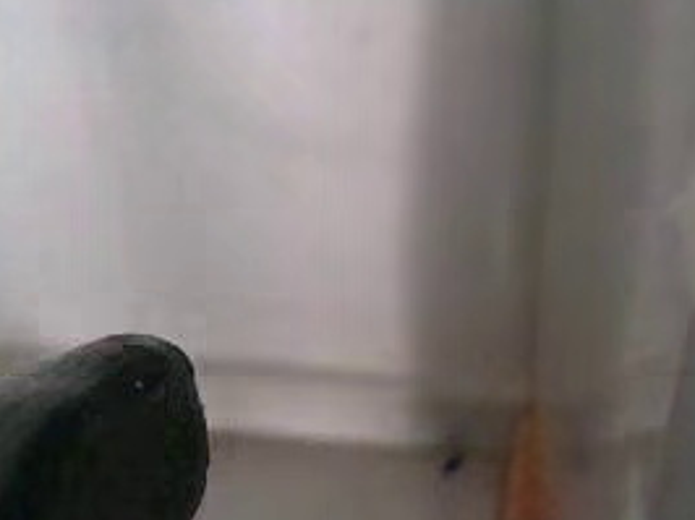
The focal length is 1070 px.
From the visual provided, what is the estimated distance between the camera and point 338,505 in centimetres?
94.6

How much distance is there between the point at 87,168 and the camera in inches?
32.22

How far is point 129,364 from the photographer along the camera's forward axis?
0.09 meters

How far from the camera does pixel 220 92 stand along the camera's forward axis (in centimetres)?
74.6

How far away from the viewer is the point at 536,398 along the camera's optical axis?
84.8 centimetres

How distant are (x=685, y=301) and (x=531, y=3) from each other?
46.2cm

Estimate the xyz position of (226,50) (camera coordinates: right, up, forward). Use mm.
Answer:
(-78, 136, 722)

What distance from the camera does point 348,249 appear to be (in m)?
0.83

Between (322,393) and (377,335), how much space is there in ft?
0.33

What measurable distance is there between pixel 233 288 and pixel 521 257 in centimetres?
23.8

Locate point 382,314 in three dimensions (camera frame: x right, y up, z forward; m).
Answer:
(0.029, -0.046, 0.868)

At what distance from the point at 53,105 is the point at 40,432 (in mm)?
740

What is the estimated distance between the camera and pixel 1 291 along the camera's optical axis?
3.066 feet

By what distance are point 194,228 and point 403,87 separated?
21.9 centimetres

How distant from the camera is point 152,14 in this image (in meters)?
0.71

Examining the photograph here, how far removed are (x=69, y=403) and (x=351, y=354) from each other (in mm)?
831

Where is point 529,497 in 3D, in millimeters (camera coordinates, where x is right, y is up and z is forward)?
(132, -174, 759)

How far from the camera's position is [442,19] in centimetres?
67.1
